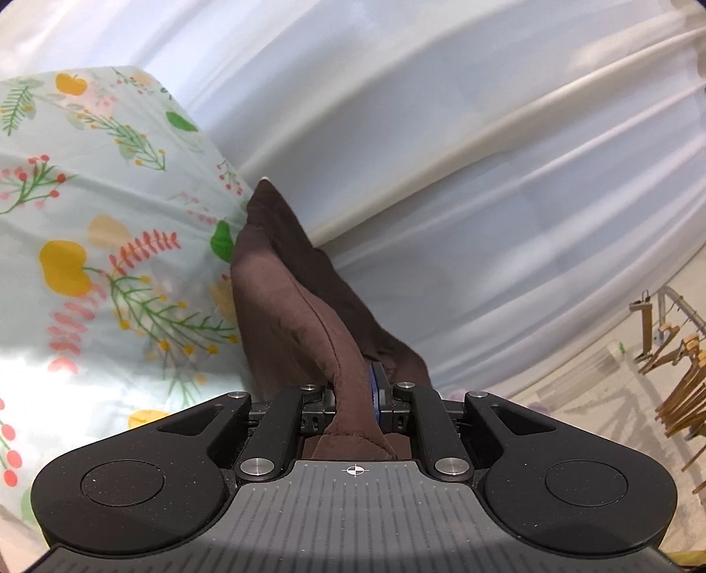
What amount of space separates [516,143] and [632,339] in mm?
755

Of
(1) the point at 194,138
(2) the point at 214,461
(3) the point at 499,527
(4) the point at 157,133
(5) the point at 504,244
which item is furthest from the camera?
(5) the point at 504,244

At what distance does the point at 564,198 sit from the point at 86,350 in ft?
3.06

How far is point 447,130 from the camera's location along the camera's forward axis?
59.3cm

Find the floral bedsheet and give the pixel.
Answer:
(109, 264)

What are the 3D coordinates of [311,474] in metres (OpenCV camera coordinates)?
(-0.009, 0.038, 0.057)

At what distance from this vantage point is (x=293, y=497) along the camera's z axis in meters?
0.05

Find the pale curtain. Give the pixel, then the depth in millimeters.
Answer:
(440,154), 616 millimeters

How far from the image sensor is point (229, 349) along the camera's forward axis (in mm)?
347

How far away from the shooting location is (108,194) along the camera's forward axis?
0.28 m

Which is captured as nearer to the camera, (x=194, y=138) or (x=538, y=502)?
(x=538, y=502)

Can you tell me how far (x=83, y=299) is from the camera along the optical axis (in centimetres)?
20.7

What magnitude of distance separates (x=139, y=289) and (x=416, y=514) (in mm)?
325

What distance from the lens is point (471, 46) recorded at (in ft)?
1.55

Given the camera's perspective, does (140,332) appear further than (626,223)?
No

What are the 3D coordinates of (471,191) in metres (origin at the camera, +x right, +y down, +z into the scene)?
(0.257, -0.216, 0.686)

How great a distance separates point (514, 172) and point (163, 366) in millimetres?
751

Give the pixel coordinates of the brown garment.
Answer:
[282, 300]

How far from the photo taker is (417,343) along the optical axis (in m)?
0.91

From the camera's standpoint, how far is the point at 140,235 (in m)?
0.31
